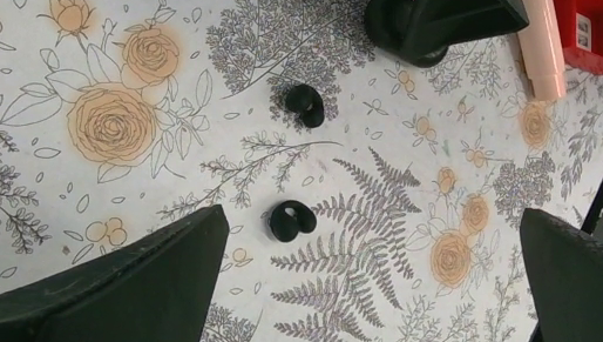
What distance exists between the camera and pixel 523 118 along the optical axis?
403 mm

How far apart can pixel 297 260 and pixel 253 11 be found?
0.483ft

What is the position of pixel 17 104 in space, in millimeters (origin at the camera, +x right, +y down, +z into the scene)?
(-125, -30, 244)

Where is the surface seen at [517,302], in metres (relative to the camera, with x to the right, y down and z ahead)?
(0.175, 0.107, 0.389)

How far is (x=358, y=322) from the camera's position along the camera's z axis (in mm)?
320

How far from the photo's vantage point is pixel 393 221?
33.6 centimetres

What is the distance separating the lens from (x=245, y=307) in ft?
0.943

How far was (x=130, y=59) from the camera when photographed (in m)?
0.266

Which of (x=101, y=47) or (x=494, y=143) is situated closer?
(x=101, y=47)

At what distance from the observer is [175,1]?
277 mm

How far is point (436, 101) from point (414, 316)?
0.502 ft

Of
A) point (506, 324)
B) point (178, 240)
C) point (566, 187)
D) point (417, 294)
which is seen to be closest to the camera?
point (178, 240)

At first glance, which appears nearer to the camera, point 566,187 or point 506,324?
point 506,324

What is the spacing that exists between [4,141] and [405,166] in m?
0.225

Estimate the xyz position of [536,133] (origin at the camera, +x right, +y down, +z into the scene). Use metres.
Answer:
(0.203, -0.032, 0.411)

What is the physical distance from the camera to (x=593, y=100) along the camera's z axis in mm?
453

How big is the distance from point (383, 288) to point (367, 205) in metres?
0.056

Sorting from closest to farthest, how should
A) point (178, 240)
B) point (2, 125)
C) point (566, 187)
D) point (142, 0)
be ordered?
point (178, 240) < point (2, 125) < point (142, 0) < point (566, 187)

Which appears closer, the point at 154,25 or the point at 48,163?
the point at 48,163

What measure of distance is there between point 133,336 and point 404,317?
0.870 ft

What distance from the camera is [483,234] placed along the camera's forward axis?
1.229 feet

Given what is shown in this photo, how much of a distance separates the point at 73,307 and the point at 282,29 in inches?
9.70

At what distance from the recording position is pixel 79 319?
83 millimetres
